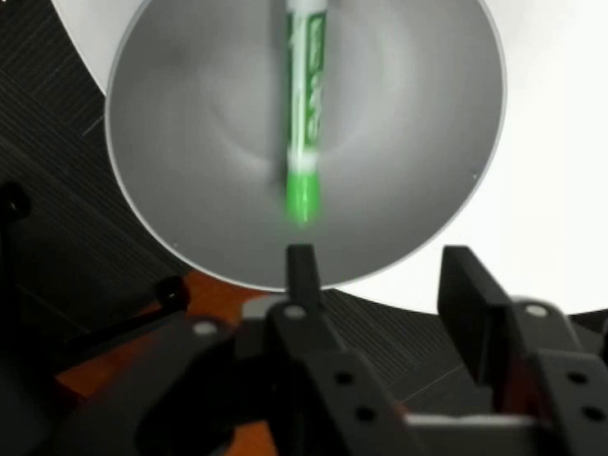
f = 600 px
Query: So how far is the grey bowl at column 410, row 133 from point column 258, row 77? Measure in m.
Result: roughly 0.086 m
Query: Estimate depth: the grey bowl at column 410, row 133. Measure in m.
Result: Estimated at 0.326 m.
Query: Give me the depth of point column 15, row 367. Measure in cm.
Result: About 82.2 cm.
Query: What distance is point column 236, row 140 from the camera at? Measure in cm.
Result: Looks like 32.8 cm.
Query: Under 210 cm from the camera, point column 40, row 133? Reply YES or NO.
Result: YES
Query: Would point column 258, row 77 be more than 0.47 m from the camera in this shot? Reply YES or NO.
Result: NO
